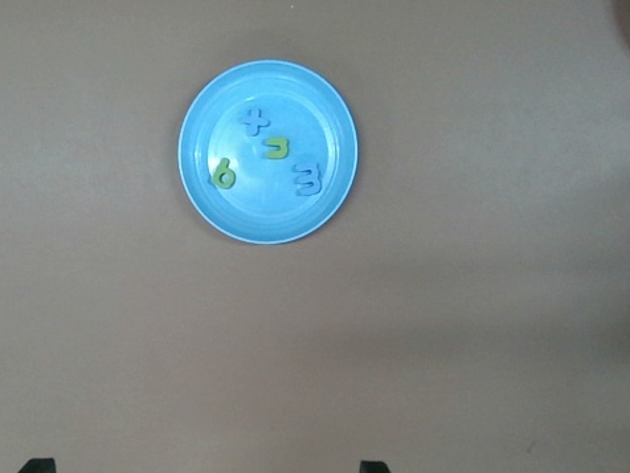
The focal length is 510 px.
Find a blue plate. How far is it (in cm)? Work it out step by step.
Position in the image: (269, 147)
Edges: (268, 60), (268, 243)
Span in pixels = 243 - 60 = 183 px
Real span: about 19.9 cm
Depth = focal length * real span / span in pixels = 510 * 19.9 / 183 = 55.5 cm
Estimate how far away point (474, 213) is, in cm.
59.4
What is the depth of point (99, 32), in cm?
58.2
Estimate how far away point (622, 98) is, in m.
0.563
